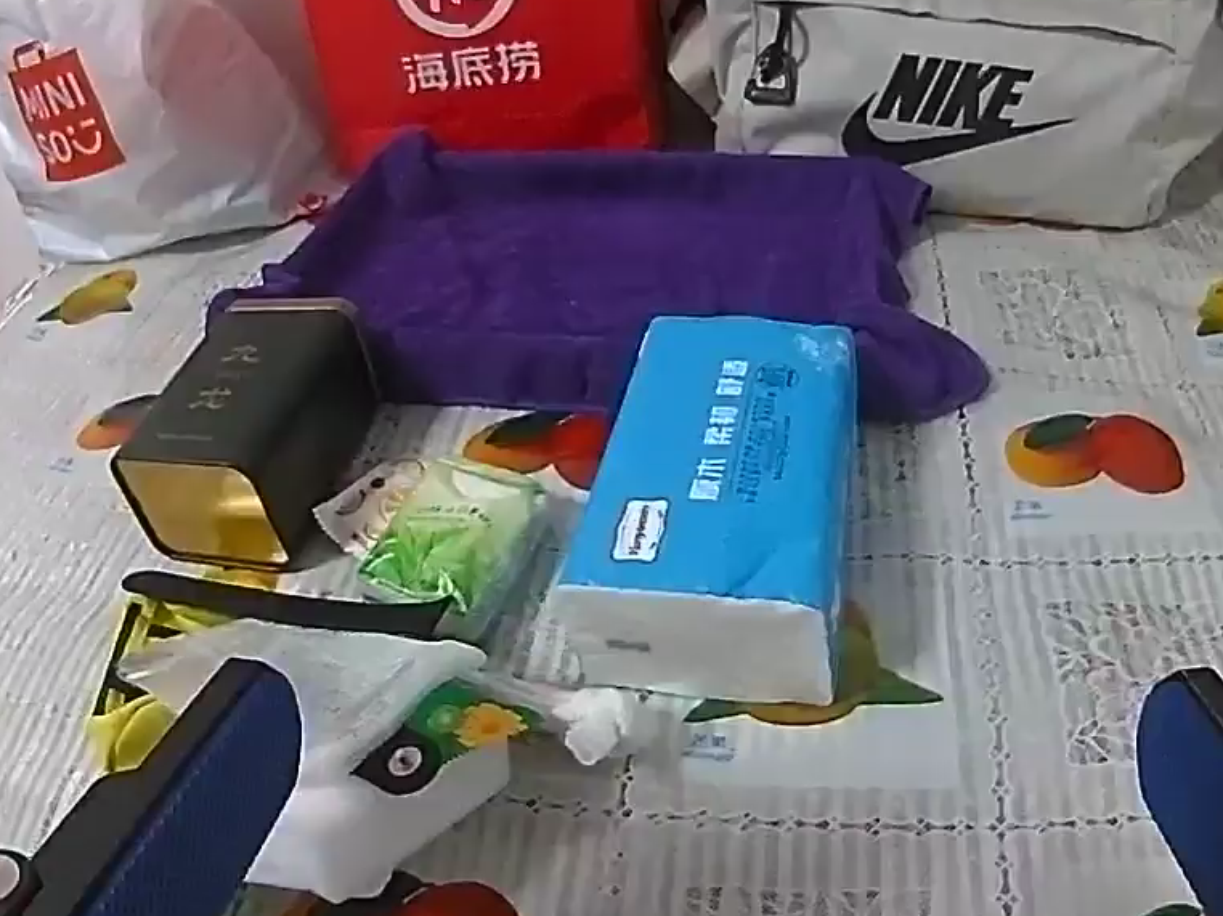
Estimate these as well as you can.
Give me the width of the blue tissue pack, please. In centimeters, please. Number only.
Answer:
8.9
Which is closest to the camera between the blue tissue pack and the purple towel near (499, 276)?
Answer:
blue tissue pack
I need the actual distance from the white plastic bag near (142, 117) to the blue tissue pack near (703, 559), not the on-screen one. In centimeters, please. Number only.
Answer:
49.3
